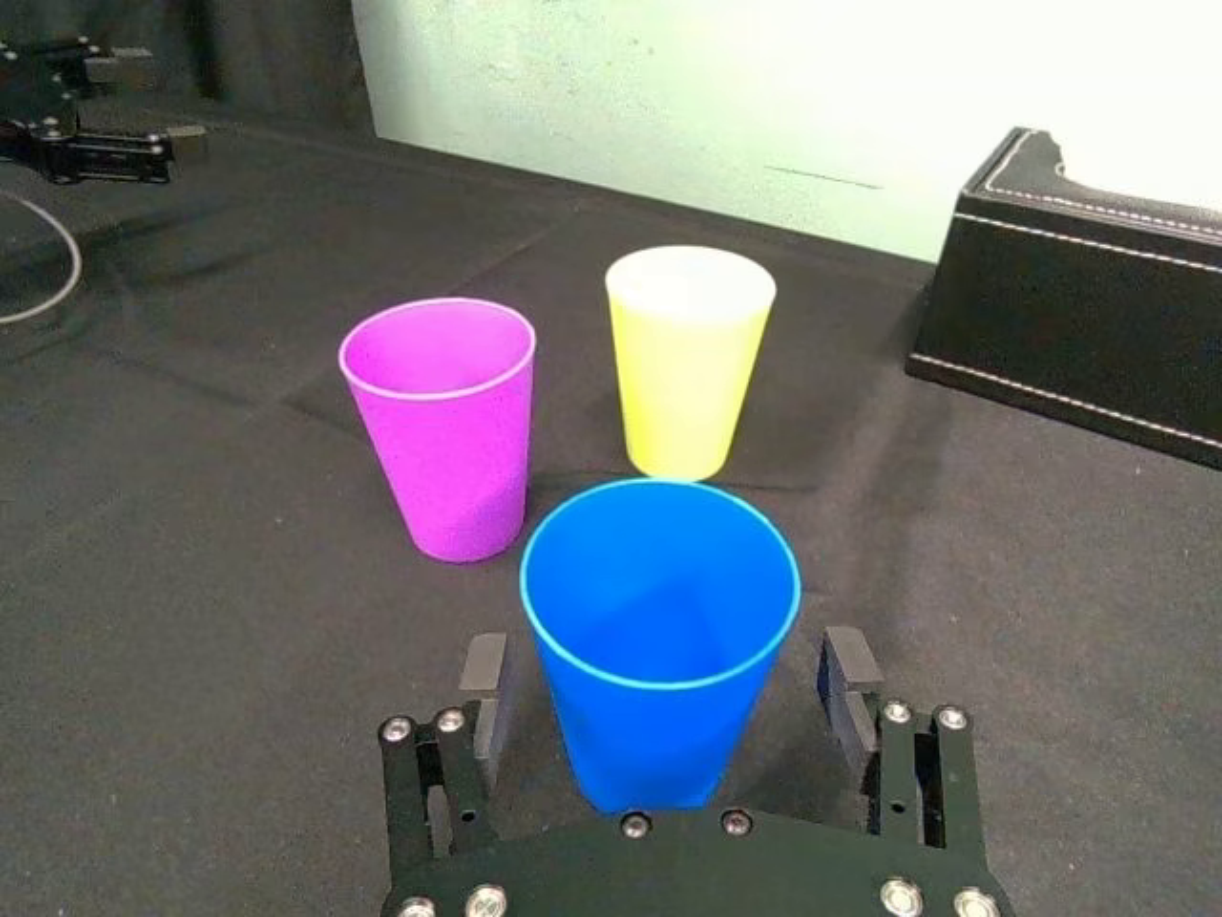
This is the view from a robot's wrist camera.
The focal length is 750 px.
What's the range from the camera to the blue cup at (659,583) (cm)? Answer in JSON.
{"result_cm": 21.3}

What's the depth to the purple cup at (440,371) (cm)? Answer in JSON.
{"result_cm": 28.3}

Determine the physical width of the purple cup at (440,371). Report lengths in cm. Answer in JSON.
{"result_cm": 5.1}

